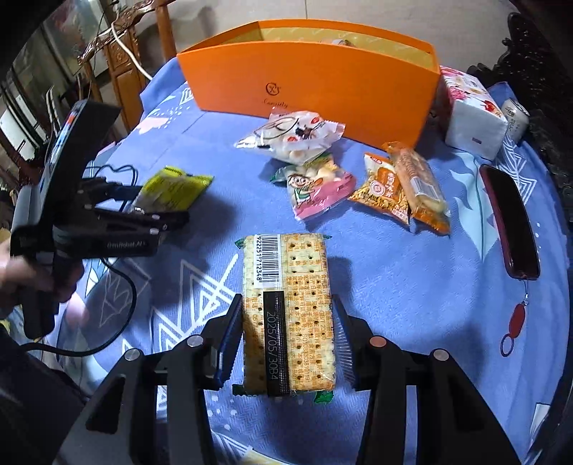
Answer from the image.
camera to the orange box at (312, 82) distance pls
Don't guess: give n/a if it isn't shown.
About 0.186 meters.
Where in the image do you see the pink cartoon bag, and how far from the camera (in metres)? Don't guess: give n/a if it isn't shown.
(315, 186), 0.176 meters
